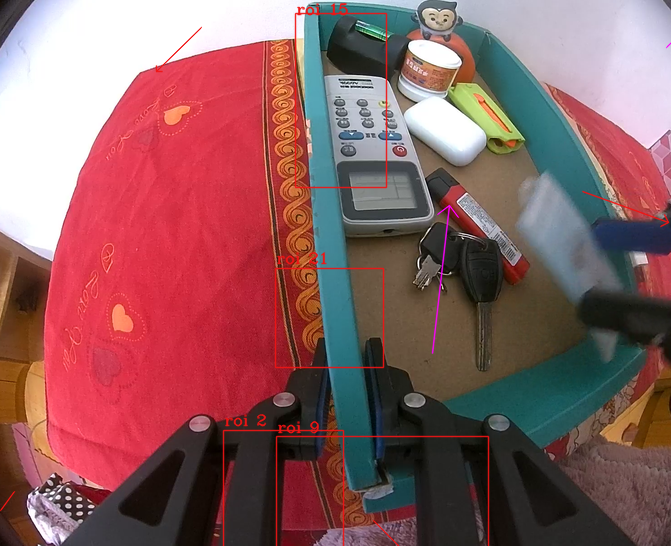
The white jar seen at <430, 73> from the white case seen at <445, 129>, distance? 48 millimeters
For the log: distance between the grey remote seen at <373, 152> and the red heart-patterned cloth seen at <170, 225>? 127 millimeters
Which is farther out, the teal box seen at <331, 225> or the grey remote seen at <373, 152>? the grey remote
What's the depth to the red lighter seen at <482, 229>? 139 millimeters
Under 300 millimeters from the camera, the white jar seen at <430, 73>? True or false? true
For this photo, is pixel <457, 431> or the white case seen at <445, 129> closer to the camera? pixel <457, 431>
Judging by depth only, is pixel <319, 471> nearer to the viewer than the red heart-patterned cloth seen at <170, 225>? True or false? true
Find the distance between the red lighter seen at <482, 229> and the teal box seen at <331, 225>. 97 millimeters
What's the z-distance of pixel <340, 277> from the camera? 86 millimeters
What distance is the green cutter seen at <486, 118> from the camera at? 162 millimeters
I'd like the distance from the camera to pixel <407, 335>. 132 millimeters
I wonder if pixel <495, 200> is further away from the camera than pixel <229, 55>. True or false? false
